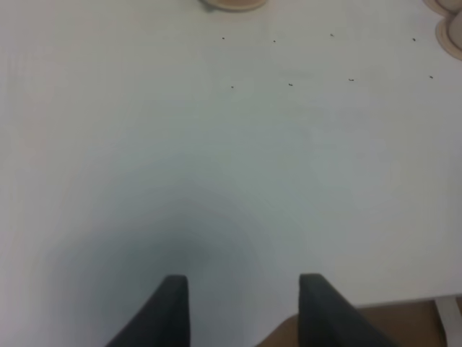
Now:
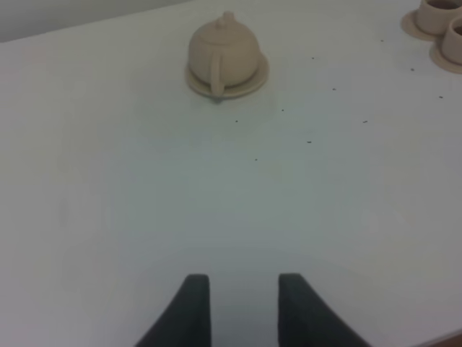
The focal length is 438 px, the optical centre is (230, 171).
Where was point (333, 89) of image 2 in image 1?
[332, 35]
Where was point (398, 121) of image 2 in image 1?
[383, 90]
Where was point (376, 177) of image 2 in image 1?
[344, 140]
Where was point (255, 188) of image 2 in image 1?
[224, 116]
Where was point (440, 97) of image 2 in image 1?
[431, 77]
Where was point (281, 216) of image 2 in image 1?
[242, 153]
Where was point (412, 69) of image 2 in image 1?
[414, 39]
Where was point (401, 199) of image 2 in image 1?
[361, 169]
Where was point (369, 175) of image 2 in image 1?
[338, 136]
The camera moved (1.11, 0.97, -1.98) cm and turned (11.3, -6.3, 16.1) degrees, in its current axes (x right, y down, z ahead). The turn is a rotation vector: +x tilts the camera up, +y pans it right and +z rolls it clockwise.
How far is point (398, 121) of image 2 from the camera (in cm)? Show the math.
Match in image 1: (383, 90)
Lens distortion: small
Without the rotation = (383, 90) rotated by (-11.3, 6.3, -16.1) degrees = (417, 128)
Shift in x = 417 − 398 = 19 px
Pixels from centre = 417 − 230 = 187 px
Depth = (focal length × move right − pixels from centre × move ahead) / shift = (438 × 1.11 − 187 × (-1.98)) / 19 = (486.18 − (-370.26)) / 19 = 856.44 / 19 = 45.1 cm
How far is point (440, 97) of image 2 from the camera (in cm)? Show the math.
Match in image 1: (431, 77)
Lens distortion: small
Without the rotation = (431, 77) rotated by (-11.3, 6.3, -16.1) degrees = (460, 102)
Shift in x = 460 − 440 = 20 px
Pixels from centre = 460 − 230 = 230 px
Depth = (focal length × move right − pixels from centre × move ahead) / shift = (438 × 1.11 − 230 × (-1.98)) / 20 = (486.18 − (-455.4)) / 20 = 941.58 / 20 = 47.1 cm
